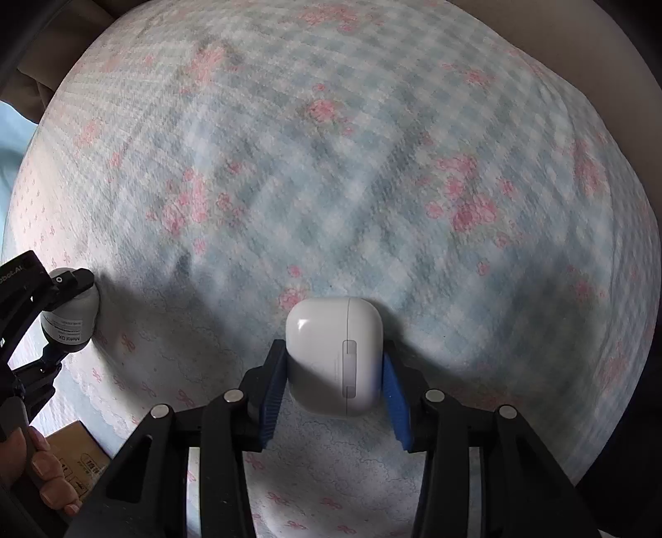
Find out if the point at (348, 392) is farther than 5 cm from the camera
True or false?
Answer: True
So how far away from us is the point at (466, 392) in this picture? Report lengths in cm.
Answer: I'd estimate 10.5 cm.
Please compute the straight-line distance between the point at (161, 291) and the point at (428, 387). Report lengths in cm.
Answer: 14.6 cm or so.
